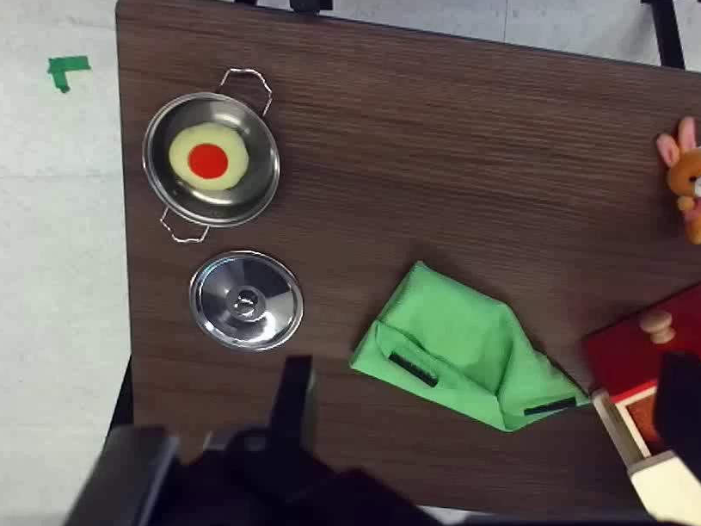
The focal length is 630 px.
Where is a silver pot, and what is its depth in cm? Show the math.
Location: (215, 208)
Edge pixels: (188, 94), (244, 221)
Size in pixels = √((244 − 188)² + (221 − 94)²) = 139 px
Physical size ≈ 9.7 cm
Depth = focal length × physical size ÷ size in pixels = 630 × 9.7 ÷ 139 = 44.0 cm
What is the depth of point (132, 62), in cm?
44.9
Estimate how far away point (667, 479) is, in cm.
46.6
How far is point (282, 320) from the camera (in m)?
0.542
